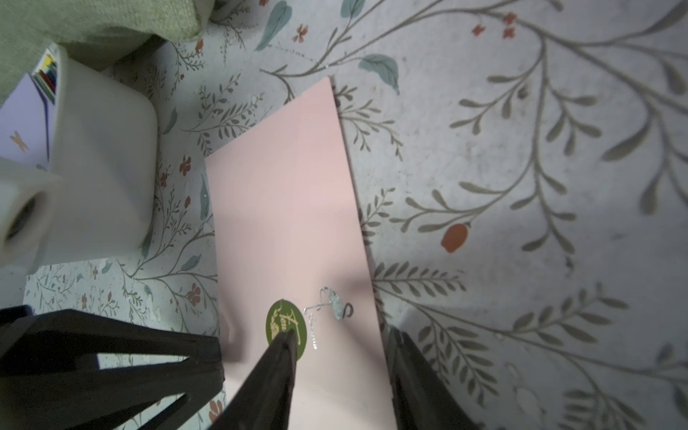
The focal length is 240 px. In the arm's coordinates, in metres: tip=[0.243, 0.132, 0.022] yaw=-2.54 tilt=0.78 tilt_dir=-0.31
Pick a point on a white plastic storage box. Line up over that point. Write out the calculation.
White plastic storage box: pixel (103, 178)
Spot straight below the gripper: (359, 336)
Gap right in the image ≈ -0.186 m
Gap up in the image ≈ 0.081 m
Image right, in the arm's axes = (cos(yaw), sin(yaw)) = (cos(-2.54), sin(-2.54)) = (-0.824, -0.566)
Image up, in the arm's axes = (-sin(yaw), cos(yaw)) = (0.566, -0.824)
Move = gap right · image right + gap up · image up = -0.186 · (-0.824, -0.566) + 0.081 · (0.566, -0.824) = (0.199, 0.039) m
Goal = tip + move = (0.243, 0.132) + (0.199, 0.039) = (0.442, 0.171) m
Distance to move = √(0.199² + 0.039²) = 0.203 m
Lined up already (within 0.02 m)? 0.203 ≥ 0.02, so no
